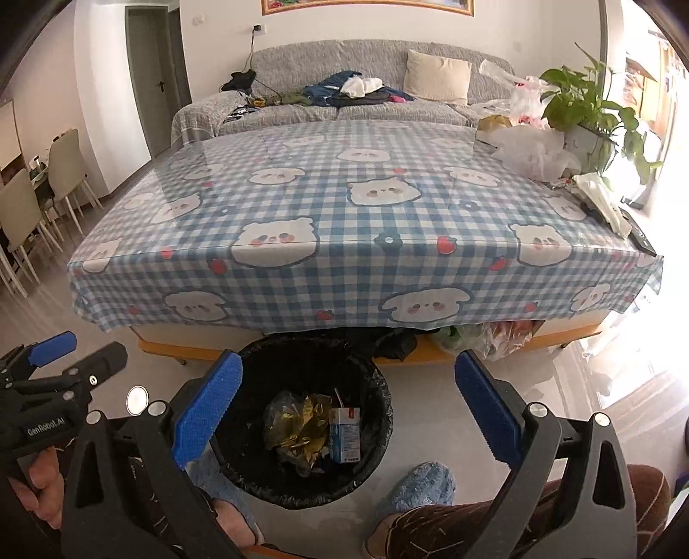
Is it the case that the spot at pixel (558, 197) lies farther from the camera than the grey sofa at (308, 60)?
no
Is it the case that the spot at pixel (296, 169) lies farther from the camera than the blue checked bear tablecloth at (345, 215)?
yes
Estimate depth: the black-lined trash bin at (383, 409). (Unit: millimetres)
343 millimetres
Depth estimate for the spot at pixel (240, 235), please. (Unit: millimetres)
299 millimetres
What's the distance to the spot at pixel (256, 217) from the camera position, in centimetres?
32.5 centimetres
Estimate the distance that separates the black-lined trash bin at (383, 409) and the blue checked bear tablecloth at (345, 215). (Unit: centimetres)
26.8 centimetres
